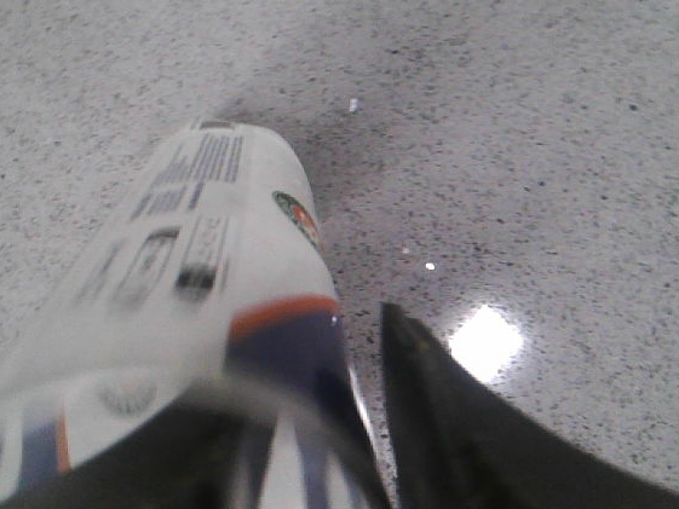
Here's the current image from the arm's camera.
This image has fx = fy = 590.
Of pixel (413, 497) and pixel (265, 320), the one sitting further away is pixel (265, 320).
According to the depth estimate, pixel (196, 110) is 30 cm from the camera.
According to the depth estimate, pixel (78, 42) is 31 cm from the camera.
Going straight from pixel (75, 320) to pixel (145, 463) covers 8 cm.
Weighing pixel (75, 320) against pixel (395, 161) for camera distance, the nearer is pixel (75, 320).
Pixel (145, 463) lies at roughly 7 cm from the camera.
